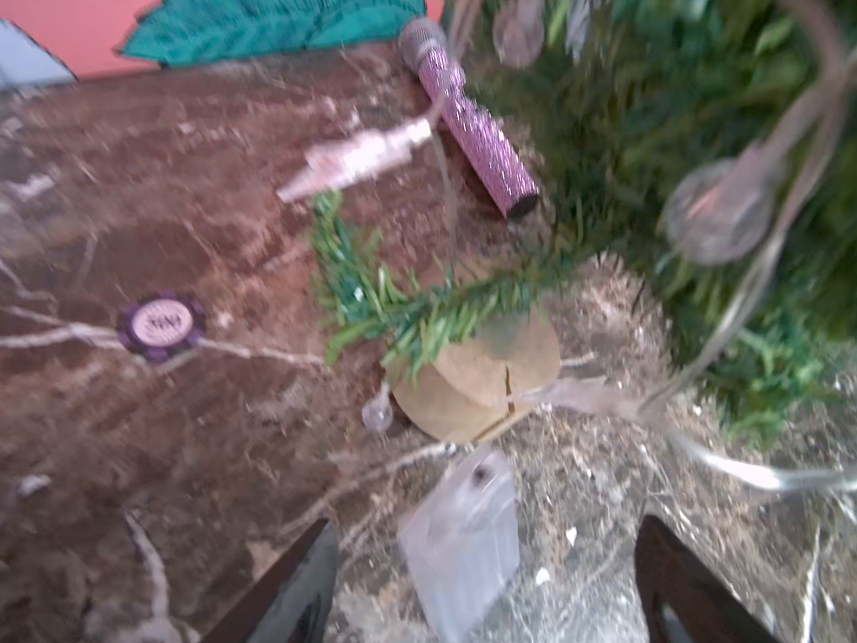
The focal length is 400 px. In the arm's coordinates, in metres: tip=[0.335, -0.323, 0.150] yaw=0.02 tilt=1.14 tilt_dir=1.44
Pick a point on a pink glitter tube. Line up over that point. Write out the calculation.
Pink glitter tube: pixel (473, 133)
Going straight down, the gripper lands at: (402, 588)
Offset right in the picture ≈ 0.019 m
Offset up in the picture ≈ 0.326 m
Picture right, in the arm's axes = (cos(yaw), sin(yaw)) = (cos(0.02), sin(0.02)) = (1.000, 0.020)
Picture up, in the arm's axes = (-sin(yaw), cos(yaw)) = (-0.020, 1.000)
Move = offset right · picture right + offset up · picture up = 0.019 · (1.000, 0.020) + 0.326 · (-0.020, 1.000) = (0.012, 0.326) m
Goal = tip + move = (0.335, -0.323) + (0.012, 0.326) = (0.347, 0.003) m
Length of the move = √(0.012² + 0.326²) = 0.326 m
Already lined up (within 0.02 m)? 0.326 ≥ 0.02, so no
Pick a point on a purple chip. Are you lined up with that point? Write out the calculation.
Purple chip: pixel (161, 326)
Going straight down, the gripper lands at: (402, 588)
Offset right in the picture ≈ -0.149 m
Offset up in the picture ≈ 0.111 m
Picture right, in the arm's axes = (cos(yaw), sin(yaw)) = (cos(0.02), sin(0.02)) = (1.000, 0.020)
Picture up, in the arm's axes = (-sin(yaw), cos(yaw)) = (-0.020, 1.000)
Move = offset right · picture right + offset up · picture up = -0.149 · (1.000, 0.020) + 0.111 · (-0.020, 1.000) = (-0.151, 0.108) m
Goal = tip + move = (0.335, -0.323) + (-0.151, 0.108) = (0.184, -0.215) m
Length of the move = √((-0.151)² + 0.108²) = 0.186 m
Lined up (within 0.02 m)? 0.186 ≥ 0.02, so no
